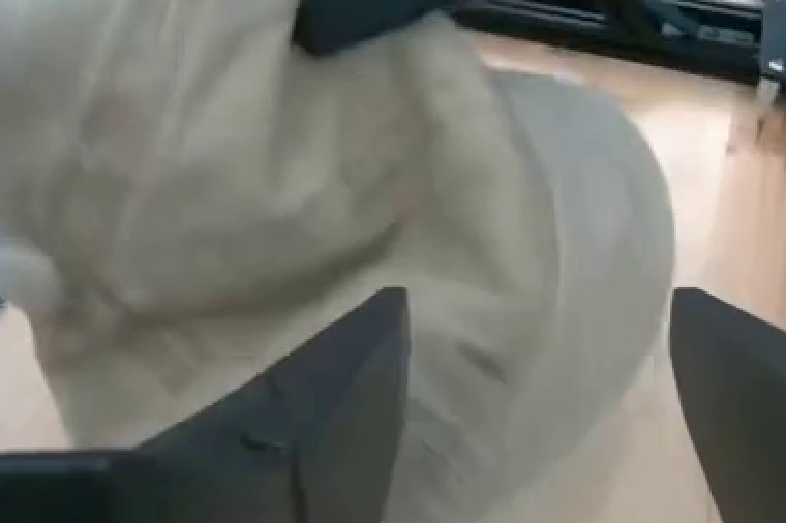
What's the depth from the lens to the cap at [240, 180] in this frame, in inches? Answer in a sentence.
The cap at [240, 180] sits about 5.9 inches away.
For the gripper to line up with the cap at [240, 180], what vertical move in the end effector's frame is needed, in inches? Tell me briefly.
Looks like 0.3 inches up.
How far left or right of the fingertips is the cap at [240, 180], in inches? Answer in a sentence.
It comes to 2.6 inches to the left.
